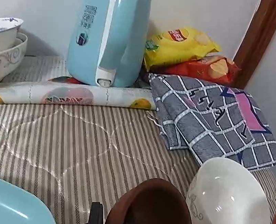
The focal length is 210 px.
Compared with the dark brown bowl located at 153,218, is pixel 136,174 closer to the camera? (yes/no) No.
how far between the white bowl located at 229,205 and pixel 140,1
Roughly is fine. Around 33 centimeters.
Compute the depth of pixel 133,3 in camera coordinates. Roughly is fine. Around 26 centimeters.
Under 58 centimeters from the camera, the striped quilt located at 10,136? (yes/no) Yes.
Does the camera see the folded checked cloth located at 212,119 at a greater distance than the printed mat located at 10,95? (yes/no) Yes.
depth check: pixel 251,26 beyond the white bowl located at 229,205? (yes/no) Yes.
